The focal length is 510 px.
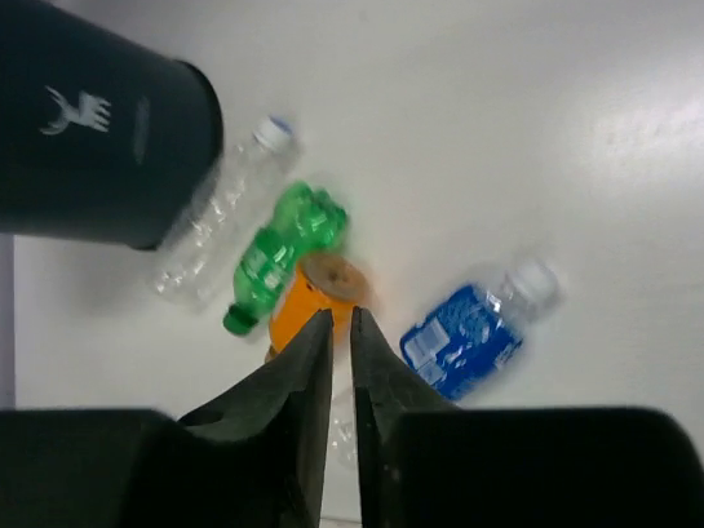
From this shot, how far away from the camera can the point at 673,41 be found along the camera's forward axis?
339 millimetres

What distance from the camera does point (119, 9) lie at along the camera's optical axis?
0.670 meters

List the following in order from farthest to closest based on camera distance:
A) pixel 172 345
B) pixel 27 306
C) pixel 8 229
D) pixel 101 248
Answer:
1. pixel 27 306
2. pixel 101 248
3. pixel 172 345
4. pixel 8 229

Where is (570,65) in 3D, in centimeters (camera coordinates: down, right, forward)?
(-14.9, 16.3, 37.3)

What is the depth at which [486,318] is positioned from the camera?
34.4 cm

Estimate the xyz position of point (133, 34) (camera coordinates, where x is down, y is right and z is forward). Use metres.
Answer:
(-0.296, -0.281, 0.650)

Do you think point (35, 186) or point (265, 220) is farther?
point (265, 220)

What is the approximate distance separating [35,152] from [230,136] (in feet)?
0.635

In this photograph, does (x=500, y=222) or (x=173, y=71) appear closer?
(x=500, y=222)

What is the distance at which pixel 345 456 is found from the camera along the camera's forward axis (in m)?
0.457

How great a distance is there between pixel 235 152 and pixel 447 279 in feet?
0.891

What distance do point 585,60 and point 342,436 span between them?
1.200ft

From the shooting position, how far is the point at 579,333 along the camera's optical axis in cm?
36.3

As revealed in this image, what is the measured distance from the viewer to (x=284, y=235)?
1.431 ft

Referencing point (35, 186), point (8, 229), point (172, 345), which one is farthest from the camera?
point (172, 345)

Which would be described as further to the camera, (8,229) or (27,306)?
(27,306)

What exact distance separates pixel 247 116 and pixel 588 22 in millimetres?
333

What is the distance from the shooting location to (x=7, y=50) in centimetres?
37.7

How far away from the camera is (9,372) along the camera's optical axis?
785mm

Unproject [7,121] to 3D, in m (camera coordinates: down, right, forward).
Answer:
(-0.107, -0.260, 0.382)

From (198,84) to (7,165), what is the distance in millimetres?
224

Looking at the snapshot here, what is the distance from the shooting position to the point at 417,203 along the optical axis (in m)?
0.432

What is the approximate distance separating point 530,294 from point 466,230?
0.233 ft
